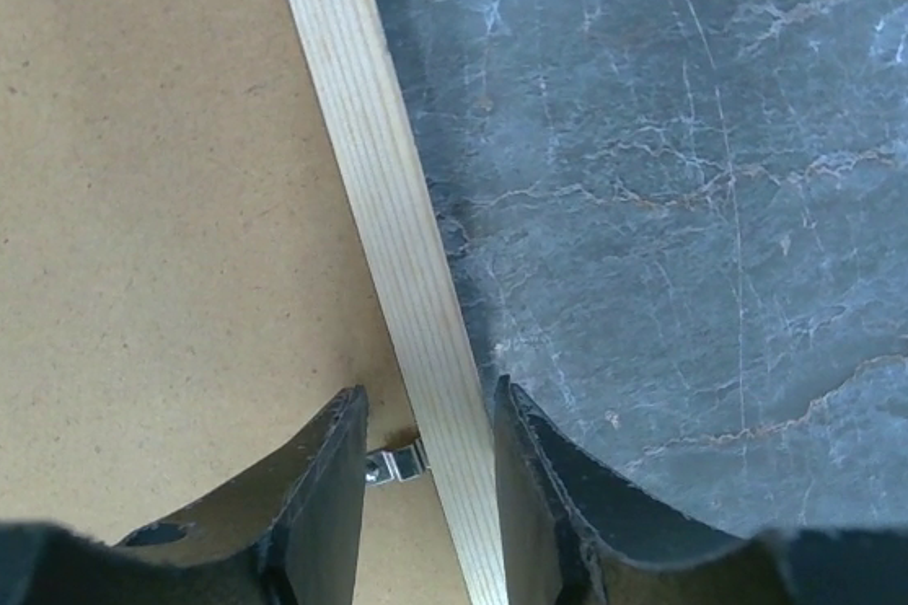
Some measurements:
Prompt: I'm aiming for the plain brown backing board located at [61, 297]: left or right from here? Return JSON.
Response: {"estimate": "left"}

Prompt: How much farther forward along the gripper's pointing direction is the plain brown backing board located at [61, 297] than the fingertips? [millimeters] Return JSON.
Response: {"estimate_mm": 17}

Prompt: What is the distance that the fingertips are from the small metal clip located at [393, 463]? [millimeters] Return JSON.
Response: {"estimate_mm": 21}

